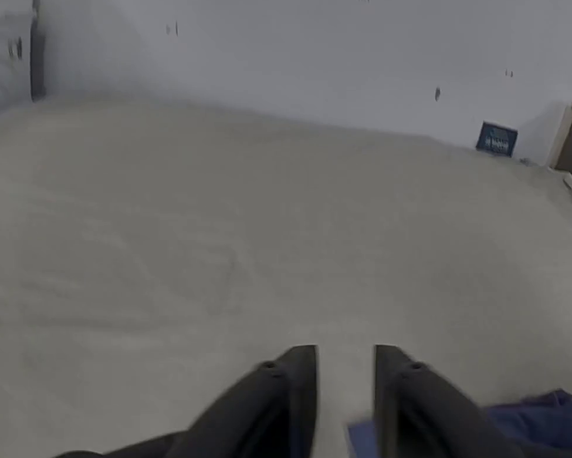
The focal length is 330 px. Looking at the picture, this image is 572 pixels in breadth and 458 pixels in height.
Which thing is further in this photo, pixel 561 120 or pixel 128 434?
pixel 561 120

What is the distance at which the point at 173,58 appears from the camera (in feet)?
3.469

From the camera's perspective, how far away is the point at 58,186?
1.601 feet

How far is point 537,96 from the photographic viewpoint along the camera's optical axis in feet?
3.198

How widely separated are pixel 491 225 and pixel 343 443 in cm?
51.1

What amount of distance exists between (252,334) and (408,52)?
3.473 ft

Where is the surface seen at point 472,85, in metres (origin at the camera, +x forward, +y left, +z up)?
(0.999, -0.666, 0.524)

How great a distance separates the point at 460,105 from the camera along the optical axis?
41.11 inches

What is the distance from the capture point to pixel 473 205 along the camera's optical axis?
2.044ft

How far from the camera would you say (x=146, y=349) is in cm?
28.5

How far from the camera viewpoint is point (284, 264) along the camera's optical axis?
0.412 metres

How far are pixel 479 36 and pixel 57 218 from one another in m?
1.297

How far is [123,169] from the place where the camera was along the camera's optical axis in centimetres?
56.6

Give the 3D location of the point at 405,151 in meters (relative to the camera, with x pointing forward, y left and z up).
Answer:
(0.883, -0.335, 0.219)

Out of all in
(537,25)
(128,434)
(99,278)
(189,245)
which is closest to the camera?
(128,434)

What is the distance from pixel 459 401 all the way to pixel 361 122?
1.155 metres

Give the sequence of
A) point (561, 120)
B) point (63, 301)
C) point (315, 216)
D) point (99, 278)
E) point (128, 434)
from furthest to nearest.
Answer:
point (561, 120) > point (315, 216) > point (99, 278) > point (63, 301) > point (128, 434)

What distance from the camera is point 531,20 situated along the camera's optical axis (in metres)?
0.826

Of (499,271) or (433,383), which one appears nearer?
(433,383)

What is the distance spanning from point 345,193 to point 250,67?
2.332 ft

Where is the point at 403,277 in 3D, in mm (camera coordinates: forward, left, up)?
(412, -151, -65)

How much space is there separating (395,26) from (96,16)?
1117 mm

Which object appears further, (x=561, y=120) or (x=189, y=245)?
(x=561, y=120)
